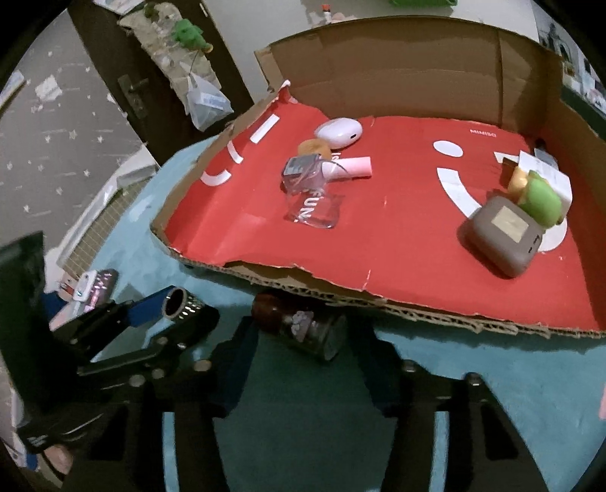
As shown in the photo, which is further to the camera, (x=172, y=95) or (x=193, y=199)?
(x=172, y=95)

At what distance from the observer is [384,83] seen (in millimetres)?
203

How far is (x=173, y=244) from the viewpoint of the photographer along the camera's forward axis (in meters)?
0.158

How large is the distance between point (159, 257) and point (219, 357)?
0.663ft

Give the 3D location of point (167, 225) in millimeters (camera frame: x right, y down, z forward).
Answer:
(-101, -28, 150)

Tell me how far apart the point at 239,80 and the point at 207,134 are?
0.480m

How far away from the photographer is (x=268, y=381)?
12.0cm

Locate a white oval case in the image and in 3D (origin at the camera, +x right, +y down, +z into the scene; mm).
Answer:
(338, 132), at (36, -133, 209)

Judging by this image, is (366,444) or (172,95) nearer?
(366,444)

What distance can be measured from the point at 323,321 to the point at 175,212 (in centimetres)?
13.5

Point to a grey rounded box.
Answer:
[503, 235]

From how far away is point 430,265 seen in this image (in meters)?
0.124

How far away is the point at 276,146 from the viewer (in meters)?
0.229

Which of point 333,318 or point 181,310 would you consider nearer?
point 333,318

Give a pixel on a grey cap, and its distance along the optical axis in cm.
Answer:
[303,170], 18.4 cm

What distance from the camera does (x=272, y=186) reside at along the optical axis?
208 millimetres

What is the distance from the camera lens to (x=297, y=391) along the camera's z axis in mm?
113

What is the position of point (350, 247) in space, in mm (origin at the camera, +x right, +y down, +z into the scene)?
(30, -10, 150)

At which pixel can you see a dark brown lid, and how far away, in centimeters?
(268,312), 11.8 centimeters

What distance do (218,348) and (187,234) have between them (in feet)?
0.381

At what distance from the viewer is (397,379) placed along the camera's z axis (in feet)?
0.227

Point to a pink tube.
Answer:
[352,168]
